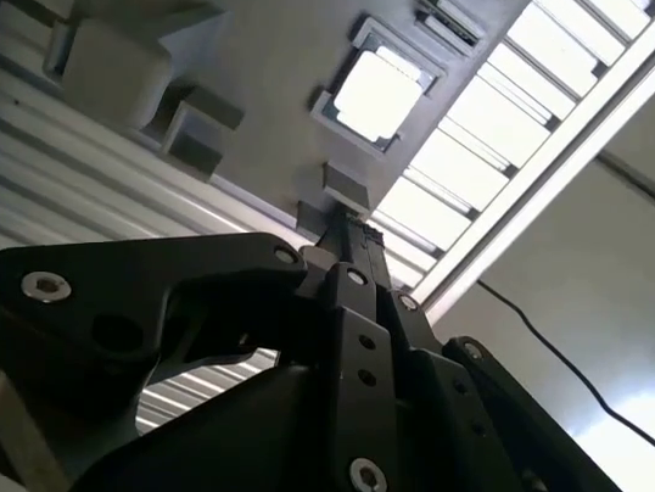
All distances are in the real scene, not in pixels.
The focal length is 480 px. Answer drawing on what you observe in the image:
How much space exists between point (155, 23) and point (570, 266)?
3.635 ft

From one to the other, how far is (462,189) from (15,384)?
12.23 inches

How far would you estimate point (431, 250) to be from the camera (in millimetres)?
366

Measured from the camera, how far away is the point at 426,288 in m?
0.38

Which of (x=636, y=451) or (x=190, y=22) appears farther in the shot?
(x=636, y=451)

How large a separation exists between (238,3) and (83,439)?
266mm

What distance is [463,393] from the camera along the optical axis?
0.298 feet

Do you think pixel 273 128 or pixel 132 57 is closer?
pixel 132 57

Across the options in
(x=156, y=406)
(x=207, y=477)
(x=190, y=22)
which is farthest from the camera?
(x=156, y=406)

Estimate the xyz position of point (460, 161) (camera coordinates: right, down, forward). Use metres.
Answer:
(0.091, -0.058, 0.329)

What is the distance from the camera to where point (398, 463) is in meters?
0.07

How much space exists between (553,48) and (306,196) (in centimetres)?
18.1

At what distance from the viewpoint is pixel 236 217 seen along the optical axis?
351 mm

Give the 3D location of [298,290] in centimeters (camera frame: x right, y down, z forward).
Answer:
(-0.7, 1.0, 11.2)

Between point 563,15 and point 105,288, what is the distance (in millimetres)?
307

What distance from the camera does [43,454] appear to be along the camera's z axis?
0.210 ft

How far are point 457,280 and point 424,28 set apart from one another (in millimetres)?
186

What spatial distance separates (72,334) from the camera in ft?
0.22

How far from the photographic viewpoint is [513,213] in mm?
348

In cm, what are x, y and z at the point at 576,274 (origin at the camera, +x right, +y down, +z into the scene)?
(58.1, 6.7, 110.5)

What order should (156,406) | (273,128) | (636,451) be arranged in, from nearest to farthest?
(273,128)
(156,406)
(636,451)

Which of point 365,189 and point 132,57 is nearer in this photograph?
point 132,57

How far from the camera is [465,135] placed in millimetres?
320
